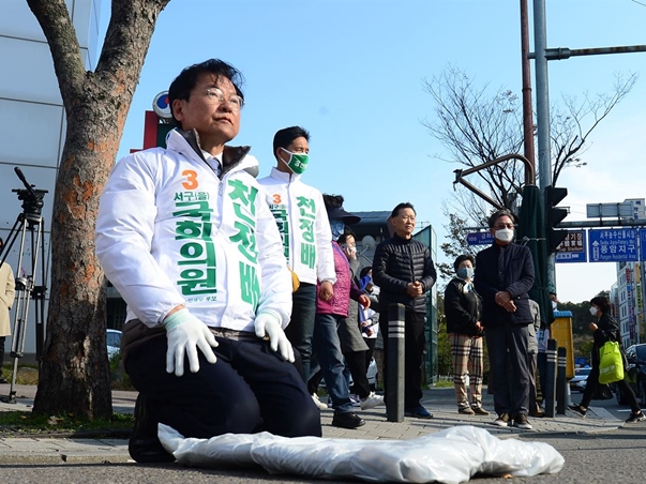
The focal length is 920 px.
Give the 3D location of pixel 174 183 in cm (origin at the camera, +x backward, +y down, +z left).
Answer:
(-360, -23, 58)

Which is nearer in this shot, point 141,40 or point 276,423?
point 276,423

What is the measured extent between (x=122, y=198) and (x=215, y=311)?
55 cm

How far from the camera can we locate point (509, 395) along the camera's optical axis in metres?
8.33

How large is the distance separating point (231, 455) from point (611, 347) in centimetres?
940

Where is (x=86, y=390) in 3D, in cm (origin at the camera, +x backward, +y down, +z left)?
(-644, 104, 165)

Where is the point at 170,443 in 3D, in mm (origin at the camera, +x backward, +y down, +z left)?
(-3311, 725, 546)

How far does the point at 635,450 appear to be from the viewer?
5.55 m

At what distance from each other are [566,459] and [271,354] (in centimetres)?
182

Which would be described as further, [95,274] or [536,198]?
[536,198]

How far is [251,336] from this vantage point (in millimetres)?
3566

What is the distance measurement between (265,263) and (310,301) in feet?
8.54

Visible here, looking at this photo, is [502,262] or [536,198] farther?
[536,198]

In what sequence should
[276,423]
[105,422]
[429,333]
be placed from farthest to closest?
[429,333] → [105,422] → [276,423]

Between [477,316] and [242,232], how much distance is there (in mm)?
6931

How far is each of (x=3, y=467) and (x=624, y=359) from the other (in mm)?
9902

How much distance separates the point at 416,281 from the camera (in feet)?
28.2

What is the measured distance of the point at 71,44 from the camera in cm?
702

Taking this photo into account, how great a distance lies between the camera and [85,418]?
6.40 meters

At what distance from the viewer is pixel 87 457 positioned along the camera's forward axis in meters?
4.78

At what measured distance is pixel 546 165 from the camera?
1438 centimetres

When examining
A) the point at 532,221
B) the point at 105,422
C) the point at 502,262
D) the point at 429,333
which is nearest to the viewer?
the point at 105,422

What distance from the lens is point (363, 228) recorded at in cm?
4063
